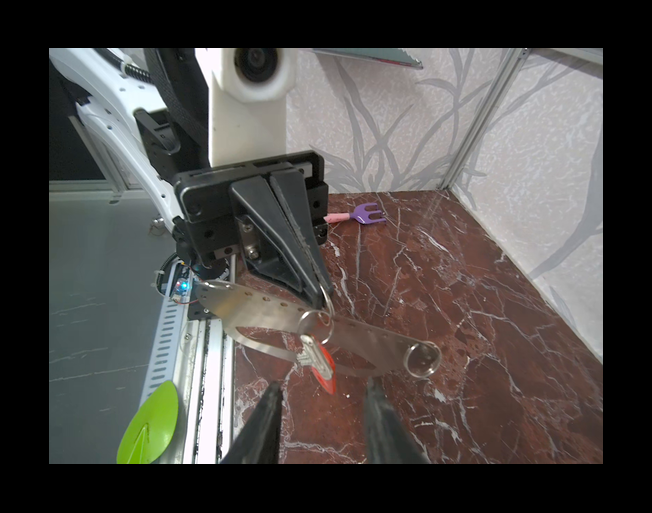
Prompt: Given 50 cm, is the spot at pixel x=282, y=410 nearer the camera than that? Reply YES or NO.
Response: YES

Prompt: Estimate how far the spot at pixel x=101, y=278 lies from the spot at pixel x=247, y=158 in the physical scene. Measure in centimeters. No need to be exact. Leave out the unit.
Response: 50

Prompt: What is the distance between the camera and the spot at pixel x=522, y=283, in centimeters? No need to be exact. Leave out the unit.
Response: 59

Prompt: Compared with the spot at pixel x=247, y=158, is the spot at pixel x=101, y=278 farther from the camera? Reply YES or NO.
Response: YES

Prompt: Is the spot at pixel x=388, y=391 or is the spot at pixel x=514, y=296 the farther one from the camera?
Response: spot at pixel x=514, y=296

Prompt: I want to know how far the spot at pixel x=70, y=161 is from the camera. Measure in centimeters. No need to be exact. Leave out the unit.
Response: 57

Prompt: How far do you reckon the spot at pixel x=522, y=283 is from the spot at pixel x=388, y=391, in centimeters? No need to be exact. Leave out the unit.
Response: 46

